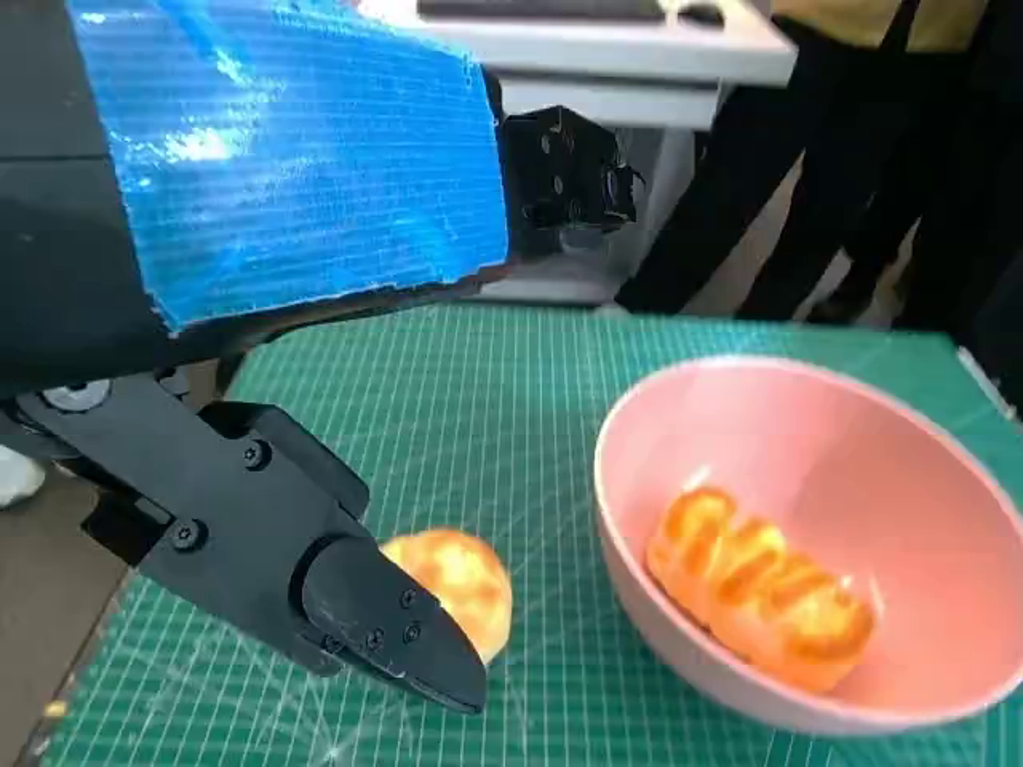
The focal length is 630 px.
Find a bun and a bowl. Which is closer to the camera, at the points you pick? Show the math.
Bun: at (461, 590), depth ≈ 29.2 cm
Bowl: at (871, 456), depth ≈ 34.4 cm
Depths: 29.2 < 34.4
Answer: bun
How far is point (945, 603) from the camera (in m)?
0.292
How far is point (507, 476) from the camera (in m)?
0.410
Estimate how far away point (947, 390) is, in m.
0.498
